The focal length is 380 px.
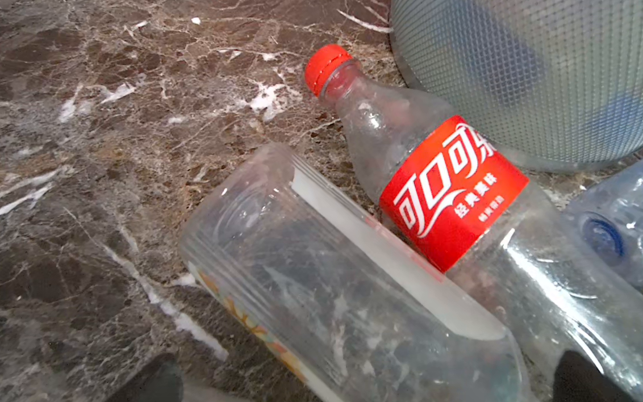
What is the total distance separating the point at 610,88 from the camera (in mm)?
167

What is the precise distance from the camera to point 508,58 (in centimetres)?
18.2

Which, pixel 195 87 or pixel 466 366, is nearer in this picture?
pixel 466 366

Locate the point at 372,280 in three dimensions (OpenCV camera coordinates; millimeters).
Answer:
(20, 27, 145)

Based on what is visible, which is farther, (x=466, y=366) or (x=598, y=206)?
(x=598, y=206)

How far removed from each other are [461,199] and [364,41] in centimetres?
15.9

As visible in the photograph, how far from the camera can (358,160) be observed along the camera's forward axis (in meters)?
0.201

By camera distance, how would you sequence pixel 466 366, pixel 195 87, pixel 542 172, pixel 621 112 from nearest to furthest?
pixel 466 366, pixel 621 112, pixel 542 172, pixel 195 87

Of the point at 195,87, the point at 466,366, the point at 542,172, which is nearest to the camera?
the point at 466,366

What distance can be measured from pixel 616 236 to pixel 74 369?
0.259m

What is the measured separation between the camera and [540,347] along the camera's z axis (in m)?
0.163

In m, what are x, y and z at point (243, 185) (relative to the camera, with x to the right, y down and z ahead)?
(-0.029, -0.007, 0.155)

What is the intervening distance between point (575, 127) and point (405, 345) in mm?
150

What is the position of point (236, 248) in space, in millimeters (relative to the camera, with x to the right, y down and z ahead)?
(-30, 15, 148)

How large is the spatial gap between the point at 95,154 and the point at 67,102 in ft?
0.140

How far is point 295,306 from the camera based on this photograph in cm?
14.3

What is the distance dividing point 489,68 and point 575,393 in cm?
15.7

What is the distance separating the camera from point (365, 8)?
0.937 ft

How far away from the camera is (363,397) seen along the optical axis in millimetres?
136

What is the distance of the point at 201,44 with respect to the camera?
0.882 feet

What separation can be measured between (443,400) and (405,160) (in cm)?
9.0

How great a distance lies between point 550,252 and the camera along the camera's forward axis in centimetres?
15.7

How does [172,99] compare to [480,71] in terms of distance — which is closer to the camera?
[480,71]
